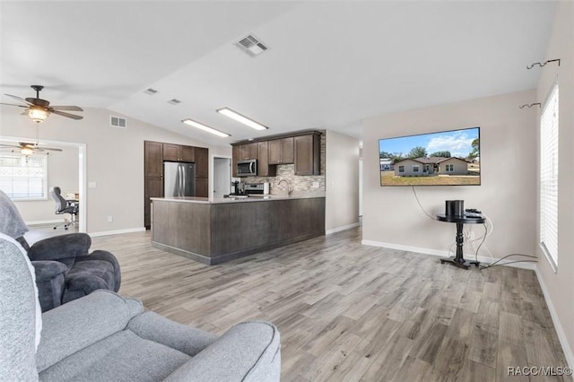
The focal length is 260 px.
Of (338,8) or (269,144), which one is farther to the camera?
(269,144)

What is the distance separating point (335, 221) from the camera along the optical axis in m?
6.48

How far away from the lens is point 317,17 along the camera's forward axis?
102 inches

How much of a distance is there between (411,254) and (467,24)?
3.20 meters

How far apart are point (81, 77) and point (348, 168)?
5652 millimetres

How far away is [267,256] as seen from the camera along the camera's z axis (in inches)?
167

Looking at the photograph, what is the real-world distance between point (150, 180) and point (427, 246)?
6.47 meters

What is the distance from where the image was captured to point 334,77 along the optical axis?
3650mm

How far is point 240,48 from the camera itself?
3225mm

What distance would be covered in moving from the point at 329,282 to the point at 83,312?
2.47 meters

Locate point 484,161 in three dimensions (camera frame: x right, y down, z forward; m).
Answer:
(2.86, -0.42, 3.76)

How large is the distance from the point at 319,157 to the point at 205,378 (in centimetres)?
562

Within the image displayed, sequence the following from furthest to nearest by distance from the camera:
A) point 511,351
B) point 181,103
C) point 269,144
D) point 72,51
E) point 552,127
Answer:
point 269,144
point 181,103
point 72,51
point 552,127
point 511,351

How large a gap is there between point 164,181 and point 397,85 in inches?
236

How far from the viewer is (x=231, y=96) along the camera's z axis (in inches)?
180

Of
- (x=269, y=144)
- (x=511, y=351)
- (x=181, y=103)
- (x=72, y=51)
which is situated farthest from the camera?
(x=269, y=144)

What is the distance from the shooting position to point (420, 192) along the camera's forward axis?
4.36 m

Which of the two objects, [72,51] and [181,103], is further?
[181,103]

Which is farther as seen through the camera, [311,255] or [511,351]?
[311,255]

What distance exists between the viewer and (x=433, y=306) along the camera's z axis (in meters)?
2.45

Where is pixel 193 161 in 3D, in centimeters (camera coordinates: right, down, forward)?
(-275, -85, 762)

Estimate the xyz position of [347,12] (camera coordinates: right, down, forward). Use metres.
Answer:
(0.58, -1.72, 2.50)

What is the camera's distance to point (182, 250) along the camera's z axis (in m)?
4.12
